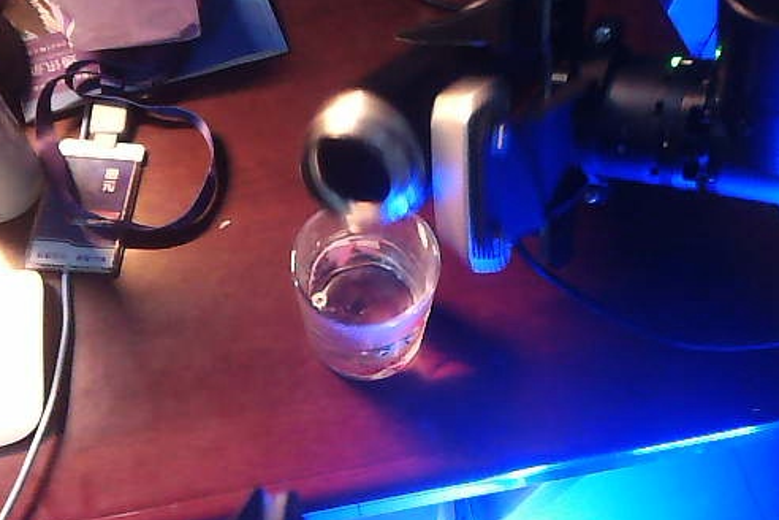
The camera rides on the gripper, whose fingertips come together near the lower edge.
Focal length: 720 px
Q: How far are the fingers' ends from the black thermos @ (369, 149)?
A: ~0.21 m
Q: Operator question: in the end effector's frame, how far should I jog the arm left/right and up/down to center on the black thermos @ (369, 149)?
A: right 0.02 m, then down 0.04 m
